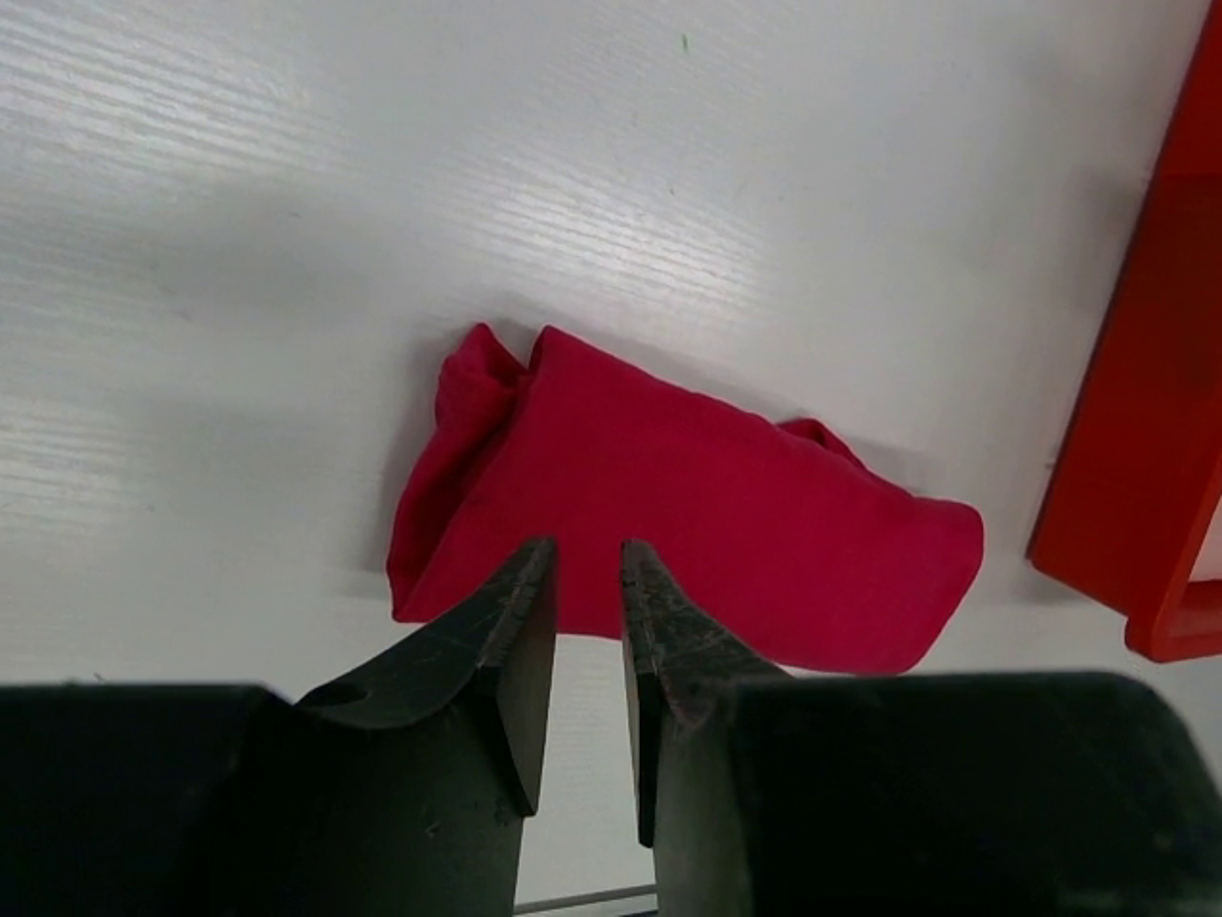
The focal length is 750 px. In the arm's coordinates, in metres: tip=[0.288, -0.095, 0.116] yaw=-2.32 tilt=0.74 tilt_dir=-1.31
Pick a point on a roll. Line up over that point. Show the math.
Roll: pixel (728, 507)
Where the gripper would land: (473, 453)
Offset right in the picture: about 0.082 m
Offset up in the picture: about -0.025 m
Picture right, in the arm's axes = (cos(yaw), sin(yaw)) = (cos(-2.32), sin(-2.32)) = (-0.681, -0.732)
Picture up, in the arm's axes = (-sin(yaw), cos(yaw)) = (0.732, -0.681)
Move = offset right * picture right + offset up * picture up = 0.082 * (-0.681, -0.732) + (-0.025) * (0.732, -0.681) = (-0.074, -0.043) m
New position = tip + move = (0.288, -0.095) + (-0.074, -0.043) = (0.214, -0.138) m
Length of the move = sqrt((-0.074)^2 + (-0.043)^2) = 0.086 m
Lined up already (within 0.02 m)? 0.086 >= 0.02, so no
